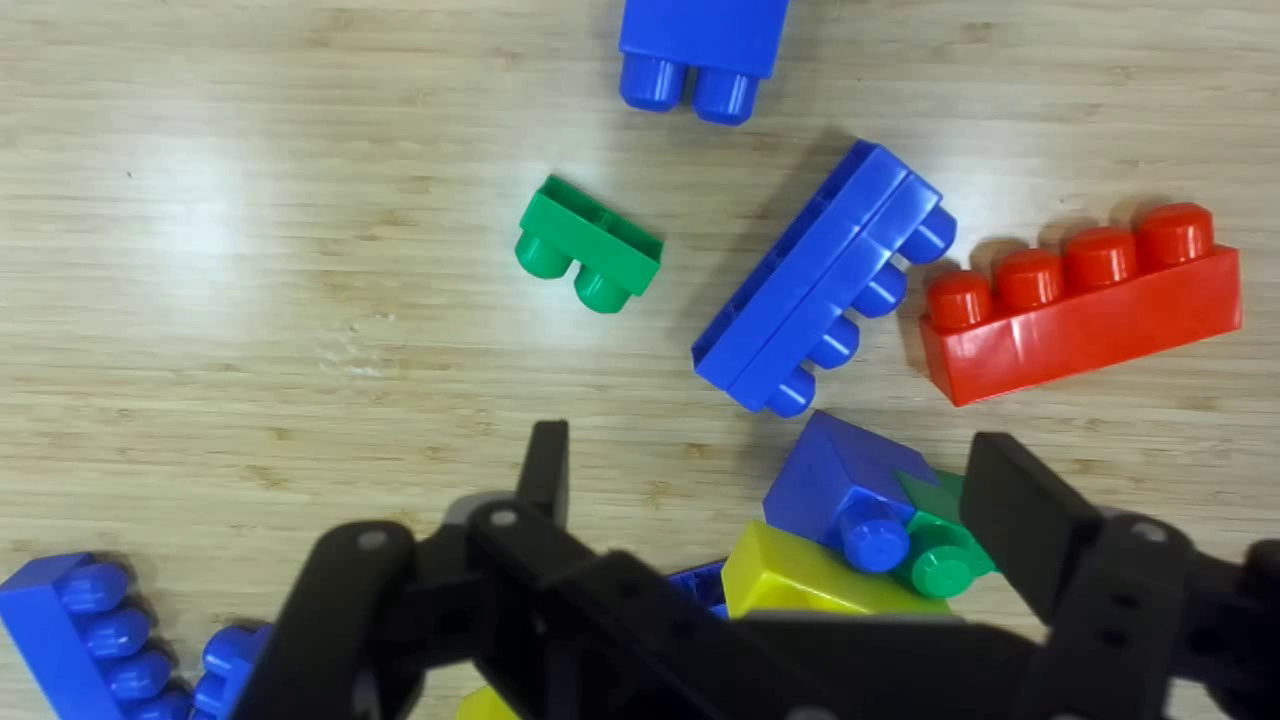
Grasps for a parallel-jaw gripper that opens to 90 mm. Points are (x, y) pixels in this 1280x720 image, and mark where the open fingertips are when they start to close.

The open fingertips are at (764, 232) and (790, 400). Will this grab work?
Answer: No

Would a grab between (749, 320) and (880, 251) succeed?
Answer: No

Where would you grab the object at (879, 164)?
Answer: [[751, 236], [877, 329]]

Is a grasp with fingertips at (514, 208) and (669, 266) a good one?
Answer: Yes

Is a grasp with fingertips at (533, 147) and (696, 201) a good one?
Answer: No

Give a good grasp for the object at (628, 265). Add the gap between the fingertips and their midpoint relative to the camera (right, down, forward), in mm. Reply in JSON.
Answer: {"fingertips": [[556, 301], [616, 195]], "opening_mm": 59, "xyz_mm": [-26, -53, 346]}

